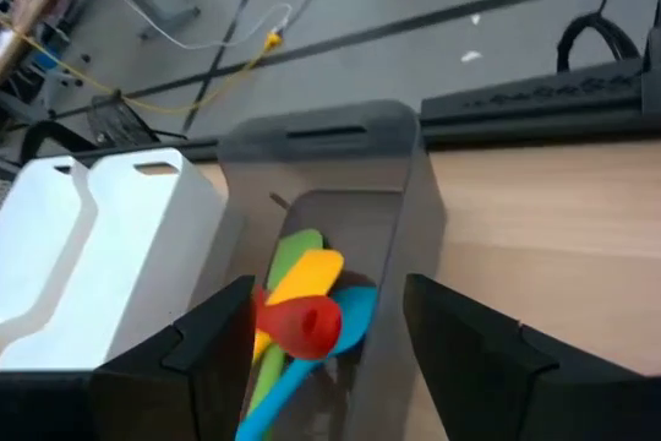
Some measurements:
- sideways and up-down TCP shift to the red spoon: left by 0.4 cm, down by 5.4 cm
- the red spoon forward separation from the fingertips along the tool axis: 5.0 cm
